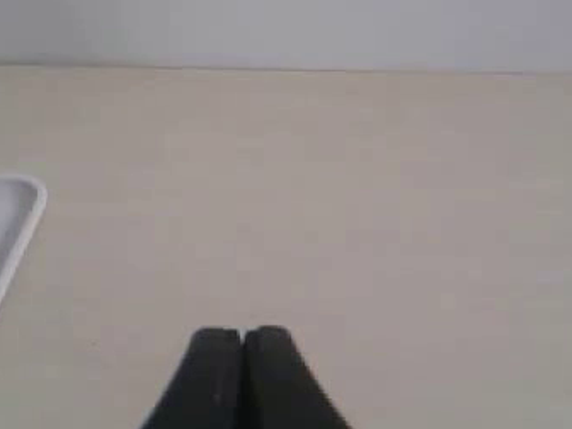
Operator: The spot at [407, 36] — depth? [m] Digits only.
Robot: 0.651
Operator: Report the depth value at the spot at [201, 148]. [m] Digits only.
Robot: 0.568
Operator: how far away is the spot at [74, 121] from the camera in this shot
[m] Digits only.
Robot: 0.598
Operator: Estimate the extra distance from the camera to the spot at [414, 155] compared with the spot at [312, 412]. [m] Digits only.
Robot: 0.471
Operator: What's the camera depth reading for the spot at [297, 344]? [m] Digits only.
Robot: 0.410
